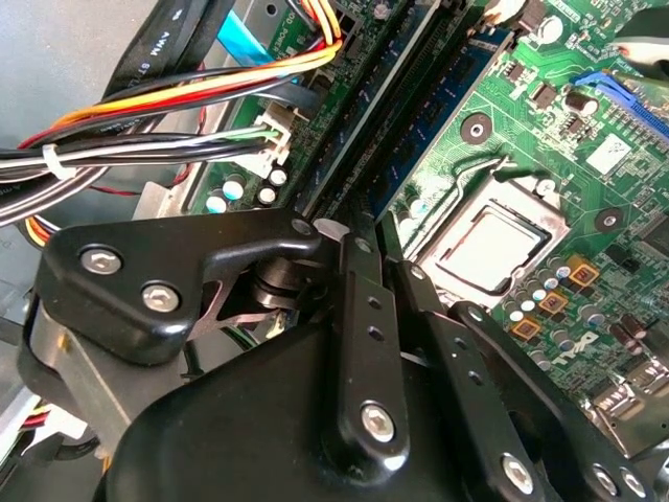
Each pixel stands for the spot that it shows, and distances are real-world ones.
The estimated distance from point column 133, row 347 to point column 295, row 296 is 0.05 meters.
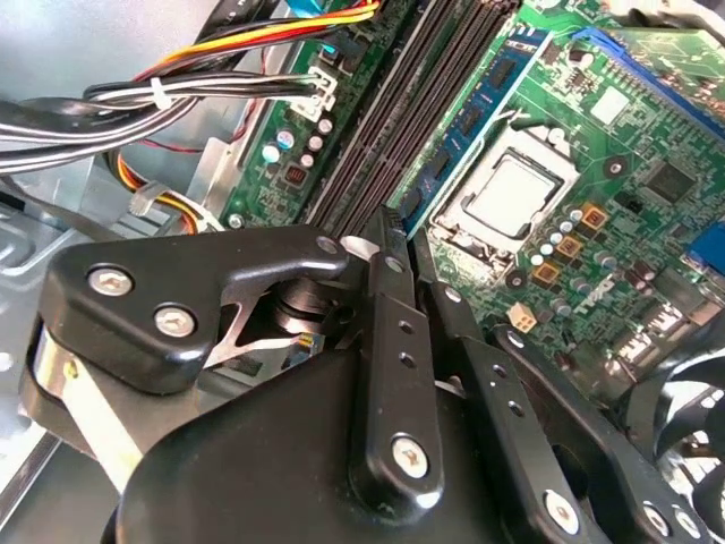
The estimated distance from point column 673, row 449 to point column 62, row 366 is 0.24 meters.
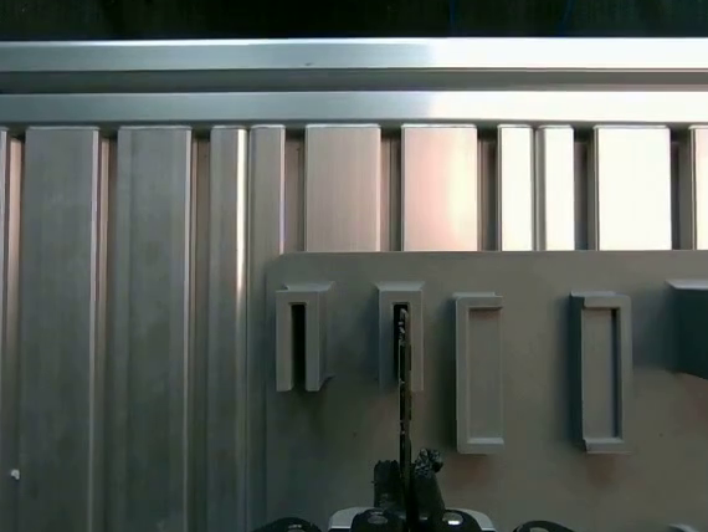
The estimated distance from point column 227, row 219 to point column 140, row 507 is 0.12 meters.
